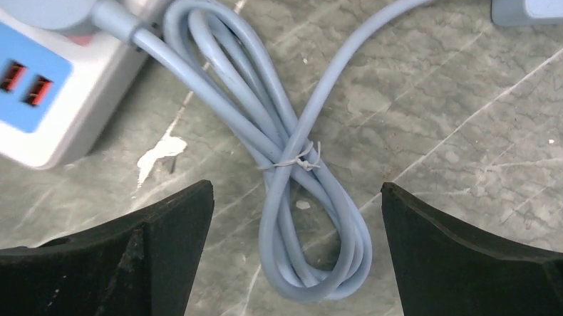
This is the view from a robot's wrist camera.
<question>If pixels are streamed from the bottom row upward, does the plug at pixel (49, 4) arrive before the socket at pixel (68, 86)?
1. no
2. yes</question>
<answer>1.</answer>
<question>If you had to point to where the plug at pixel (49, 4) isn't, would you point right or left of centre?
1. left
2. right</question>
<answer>2.</answer>
